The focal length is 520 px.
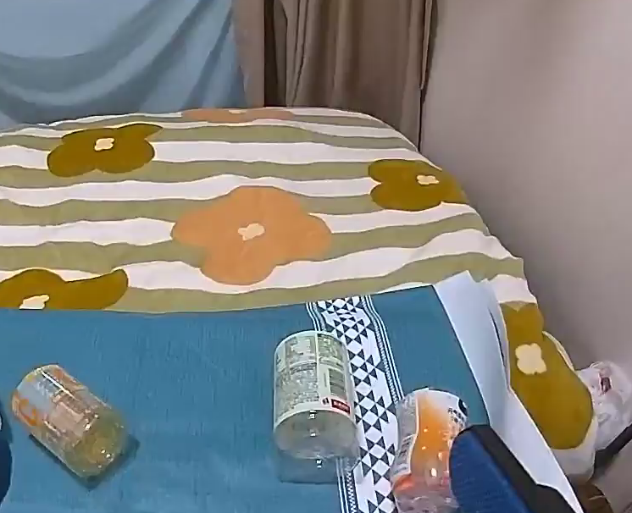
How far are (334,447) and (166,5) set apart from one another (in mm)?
1460

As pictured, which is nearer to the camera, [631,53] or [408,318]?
[408,318]

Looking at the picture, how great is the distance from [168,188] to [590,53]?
89.1cm

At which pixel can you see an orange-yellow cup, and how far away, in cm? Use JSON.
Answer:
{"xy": [69, 421], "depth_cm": 32.5}

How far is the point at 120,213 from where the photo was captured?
0.955 meters

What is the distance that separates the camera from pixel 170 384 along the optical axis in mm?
434

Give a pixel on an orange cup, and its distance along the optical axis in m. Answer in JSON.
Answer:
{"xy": [427, 453], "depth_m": 0.342}

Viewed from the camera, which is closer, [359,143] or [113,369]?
[113,369]

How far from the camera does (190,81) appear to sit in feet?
5.169

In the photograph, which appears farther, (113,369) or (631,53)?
(631,53)

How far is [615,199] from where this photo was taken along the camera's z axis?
83.6 centimetres

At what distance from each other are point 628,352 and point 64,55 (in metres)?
1.666

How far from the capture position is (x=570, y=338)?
970 millimetres

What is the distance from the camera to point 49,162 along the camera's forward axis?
42.18 inches

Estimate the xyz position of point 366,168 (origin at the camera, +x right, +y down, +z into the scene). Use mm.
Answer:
(118, -201, 1177)

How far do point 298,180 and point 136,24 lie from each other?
813mm

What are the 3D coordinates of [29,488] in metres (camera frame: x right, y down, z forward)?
(-0.216, 0.180, 0.328)

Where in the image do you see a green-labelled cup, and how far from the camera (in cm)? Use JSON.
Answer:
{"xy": [312, 402], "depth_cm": 36.1}

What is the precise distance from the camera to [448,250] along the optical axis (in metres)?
0.884

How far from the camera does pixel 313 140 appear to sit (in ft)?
4.113
